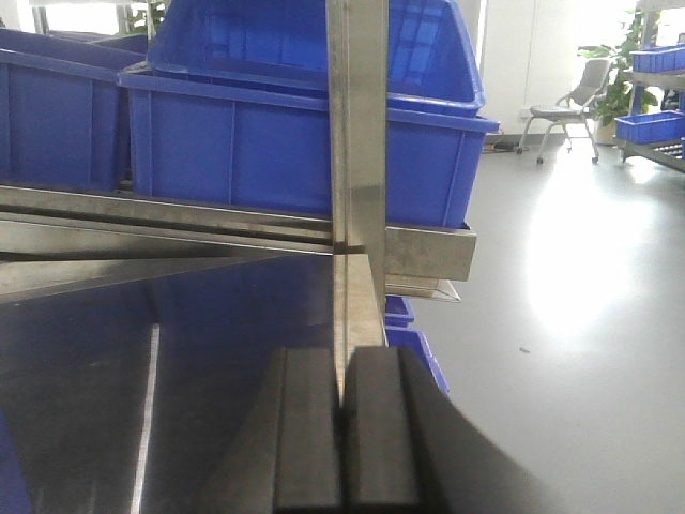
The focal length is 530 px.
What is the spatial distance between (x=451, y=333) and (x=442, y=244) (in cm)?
125.3

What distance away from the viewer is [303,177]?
2.240ft

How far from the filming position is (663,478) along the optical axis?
1244 millimetres

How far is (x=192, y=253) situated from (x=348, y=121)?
0.246m

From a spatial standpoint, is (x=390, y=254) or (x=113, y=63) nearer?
(x=390, y=254)

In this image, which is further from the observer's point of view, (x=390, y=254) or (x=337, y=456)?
(x=390, y=254)

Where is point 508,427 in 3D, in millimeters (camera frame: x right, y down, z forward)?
(439, 495, 1411)

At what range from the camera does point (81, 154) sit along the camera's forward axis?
27.96 inches

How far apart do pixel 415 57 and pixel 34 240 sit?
66.0cm

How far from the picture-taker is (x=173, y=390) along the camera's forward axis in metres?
0.387

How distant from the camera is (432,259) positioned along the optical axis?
698mm

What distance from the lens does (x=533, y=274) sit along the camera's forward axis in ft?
7.683

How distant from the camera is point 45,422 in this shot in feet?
1.161

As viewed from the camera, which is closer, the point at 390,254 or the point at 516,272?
the point at 390,254

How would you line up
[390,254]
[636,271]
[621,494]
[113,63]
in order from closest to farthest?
[390,254]
[113,63]
[621,494]
[636,271]

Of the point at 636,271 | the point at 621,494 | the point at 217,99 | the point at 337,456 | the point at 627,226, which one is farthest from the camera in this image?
the point at 627,226

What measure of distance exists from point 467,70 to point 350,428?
0.706 m

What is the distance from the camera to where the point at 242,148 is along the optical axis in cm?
66.7

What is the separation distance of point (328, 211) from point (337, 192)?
3.10 inches

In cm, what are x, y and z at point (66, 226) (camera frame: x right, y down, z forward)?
(-32.1, -1.6, 62.4)

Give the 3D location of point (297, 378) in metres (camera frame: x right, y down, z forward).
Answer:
(-0.009, 0.026, 0.101)

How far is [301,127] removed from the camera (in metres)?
0.660

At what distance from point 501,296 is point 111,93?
5.877ft
